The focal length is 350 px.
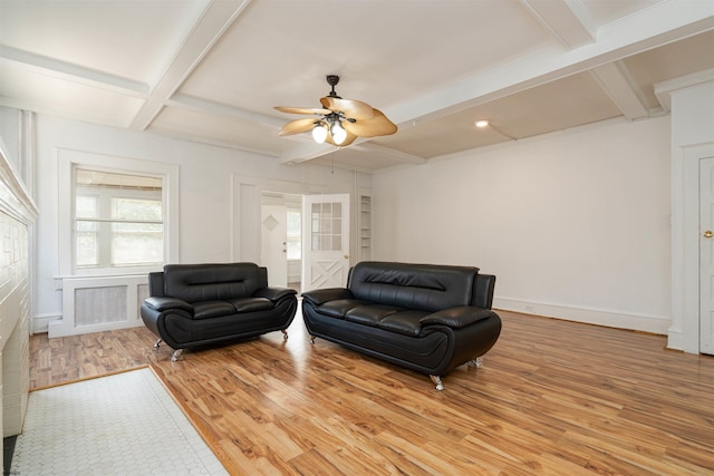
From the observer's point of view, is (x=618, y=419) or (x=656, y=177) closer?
(x=618, y=419)

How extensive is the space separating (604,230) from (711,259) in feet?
4.15

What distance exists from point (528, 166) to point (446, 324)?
148 inches

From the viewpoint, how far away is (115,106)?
4012mm

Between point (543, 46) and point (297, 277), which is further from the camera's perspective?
point (297, 277)

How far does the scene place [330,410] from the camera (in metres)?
2.38

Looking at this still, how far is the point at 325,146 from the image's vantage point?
17.0 ft

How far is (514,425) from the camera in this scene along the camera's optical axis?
86.4 inches

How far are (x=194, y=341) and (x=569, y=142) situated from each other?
17.6ft

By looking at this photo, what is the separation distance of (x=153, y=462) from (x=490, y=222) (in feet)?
17.6

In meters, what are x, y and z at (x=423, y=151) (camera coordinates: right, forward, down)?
(1.15, 6.07, -1.51)

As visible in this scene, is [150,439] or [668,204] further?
[668,204]

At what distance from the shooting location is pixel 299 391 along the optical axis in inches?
105

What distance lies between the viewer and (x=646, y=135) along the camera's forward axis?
14.1 feet

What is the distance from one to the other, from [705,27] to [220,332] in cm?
458

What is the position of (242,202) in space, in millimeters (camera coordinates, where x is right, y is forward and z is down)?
(-1896, 5789, -592)

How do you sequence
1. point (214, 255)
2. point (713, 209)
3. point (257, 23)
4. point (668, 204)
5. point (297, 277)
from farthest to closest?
point (297, 277) → point (214, 255) → point (668, 204) → point (713, 209) → point (257, 23)

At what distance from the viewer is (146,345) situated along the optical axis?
152 inches

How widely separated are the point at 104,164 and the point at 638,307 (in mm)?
7067

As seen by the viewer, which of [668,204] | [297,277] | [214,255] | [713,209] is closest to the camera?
[713,209]

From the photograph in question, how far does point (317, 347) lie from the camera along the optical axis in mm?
3758

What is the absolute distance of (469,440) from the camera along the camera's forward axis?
203 cm

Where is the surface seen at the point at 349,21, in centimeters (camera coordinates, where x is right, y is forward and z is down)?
(-5, 249, -155)
